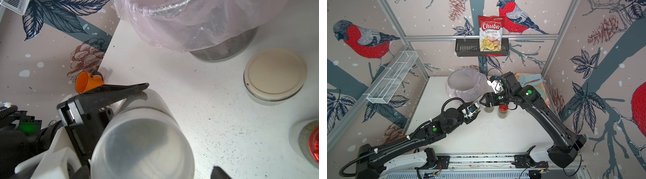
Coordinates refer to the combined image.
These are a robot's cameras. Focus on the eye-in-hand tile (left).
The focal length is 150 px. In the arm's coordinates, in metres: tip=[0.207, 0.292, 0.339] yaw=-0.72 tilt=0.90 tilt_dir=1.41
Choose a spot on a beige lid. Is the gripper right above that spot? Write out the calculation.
Beige lid: pixel (275, 74)
Spot straight below the gripper: (225, 143)
Offset right in the image ≈ 0.101 m
Offset up in the image ≈ 0.111 m
Image right, in the arm's axes = (cos(yaw), sin(yaw)) = (cos(-0.72), sin(-0.72)) = (0.752, -0.659)
Image up, in the arm's axes = (-sin(yaw), cos(yaw)) = (0.659, 0.752)
Move = offset right * image right + offset up * image up = 0.101 * (0.752, -0.659) + 0.111 * (0.659, 0.752) = (0.149, 0.017) m
Goal = tip + move = (0.207, 0.292) + (0.149, 0.017) = (0.356, 0.309) m
Length of the move = sqrt(0.149^2 + 0.017^2) = 0.150 m
Lined up (within 0.02 m)? 0.150 >= 0.02, so no
